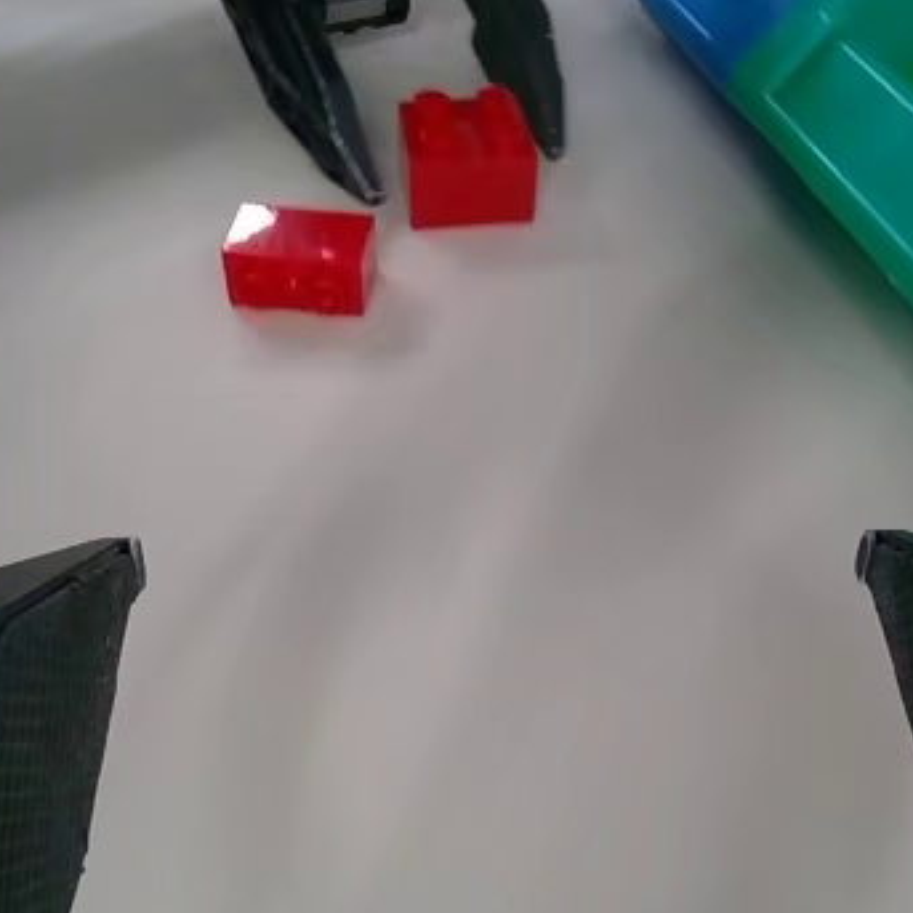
- Which way should I push the small red studded plastic brick at (291, 259) to get it farther from the red block at (475, 166): right or left, from the camera's view?
= left
- If the red block at (475, 166) were stacked directly on top of the small red studded plastic brick at (291, 259), which way would the red block at (475, 166) have to shift sideways in the image: left or right?
= left
